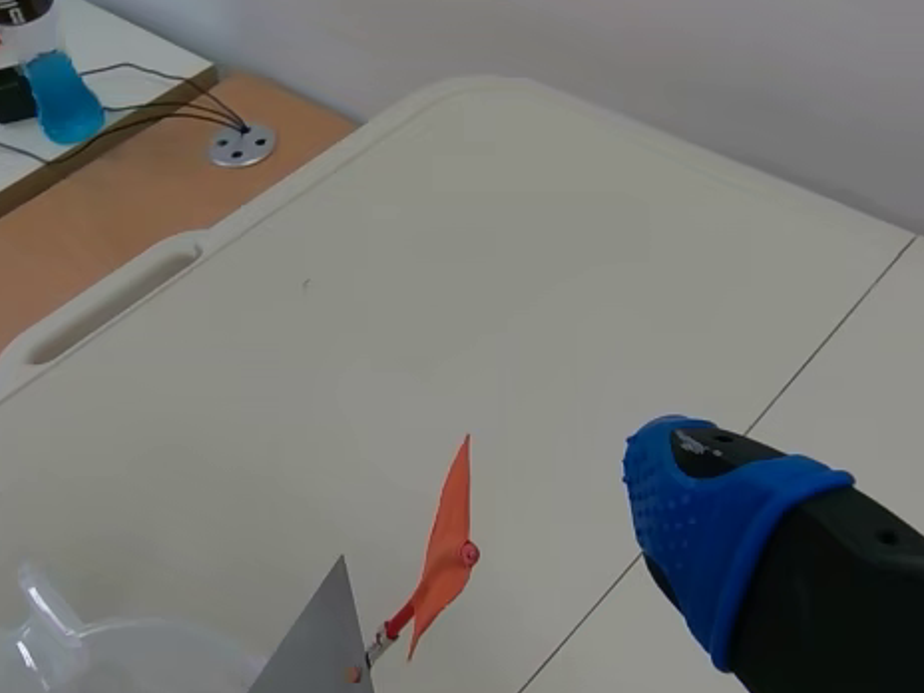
breadth of the blue solution = 2 in
the blue solution z-depth = 34 in
camera-to-metal plate @ <233, 148> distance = 33 in
